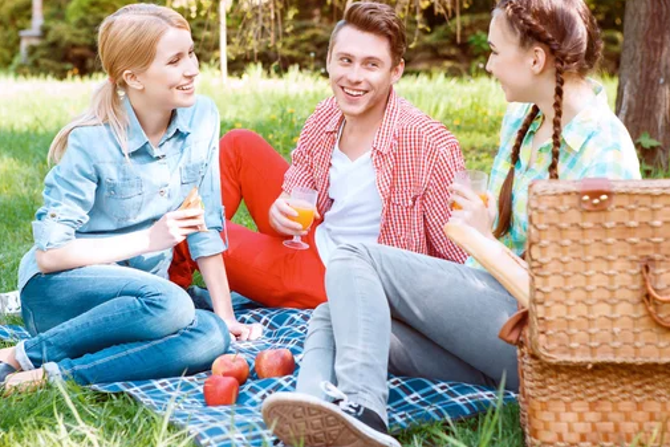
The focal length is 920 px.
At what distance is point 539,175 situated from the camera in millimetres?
2435

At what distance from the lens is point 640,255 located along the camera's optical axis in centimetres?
190

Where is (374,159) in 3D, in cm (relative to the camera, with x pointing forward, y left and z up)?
(305, -13, 21)

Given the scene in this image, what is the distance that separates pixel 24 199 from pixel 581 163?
11.1 feet

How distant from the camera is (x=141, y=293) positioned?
8.73 ft

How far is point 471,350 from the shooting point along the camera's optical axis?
7.86 feet

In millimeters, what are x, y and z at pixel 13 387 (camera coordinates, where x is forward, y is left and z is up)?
(2478, 877, -449)

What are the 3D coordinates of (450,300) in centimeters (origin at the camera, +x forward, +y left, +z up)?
(233, -29, -19)

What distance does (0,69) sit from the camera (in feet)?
58.0

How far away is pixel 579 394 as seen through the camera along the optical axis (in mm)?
2016

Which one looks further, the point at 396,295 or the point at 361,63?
the point at 361,63

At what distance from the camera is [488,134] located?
6742 mm

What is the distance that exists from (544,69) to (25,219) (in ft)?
9.90

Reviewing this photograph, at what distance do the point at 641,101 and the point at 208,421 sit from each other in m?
3.45

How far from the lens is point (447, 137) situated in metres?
3.10

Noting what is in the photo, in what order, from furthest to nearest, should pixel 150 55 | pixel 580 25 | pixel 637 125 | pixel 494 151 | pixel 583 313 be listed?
pixel 494 151, pixel 637 125, pixel 150 55, pixel 580 25, pixel 583 313

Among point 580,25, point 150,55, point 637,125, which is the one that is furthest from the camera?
point 637,125

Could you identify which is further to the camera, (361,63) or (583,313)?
(361,63)

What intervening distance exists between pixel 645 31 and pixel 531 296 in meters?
3.34

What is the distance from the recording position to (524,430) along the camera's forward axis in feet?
7.18

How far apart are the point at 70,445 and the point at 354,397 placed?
67 centimetres

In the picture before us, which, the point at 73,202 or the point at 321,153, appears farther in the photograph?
the point at 321,153

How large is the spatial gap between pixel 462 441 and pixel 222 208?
1.28 meters
